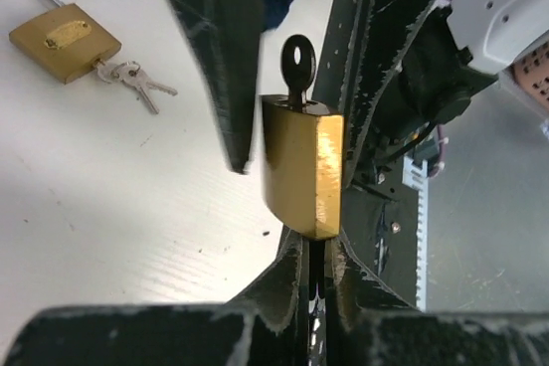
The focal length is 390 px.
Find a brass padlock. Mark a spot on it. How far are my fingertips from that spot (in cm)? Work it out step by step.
Where the fingertips would meet: at (318, 230), depth ≈ 14.9 cm
Brass padlock: at (303, 130), depth ≈ 11.2 cm
Forward = object depth − fingertip depth = 11.2 − 14.9 = -3.7 cm
Right of the fingertips ≈ -0.4 cm
Down from the fingertips ≈ -3.3 cm
Straight-line distance = √(forward² + right² + down²) = √((-3.7)² + (-0.4)² + (-3.3)²) = 5.0 cm
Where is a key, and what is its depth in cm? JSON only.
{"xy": [129, 72], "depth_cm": 31.2}
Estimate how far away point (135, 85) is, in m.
0.31
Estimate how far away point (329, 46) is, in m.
0.49
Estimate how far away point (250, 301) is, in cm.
7.6
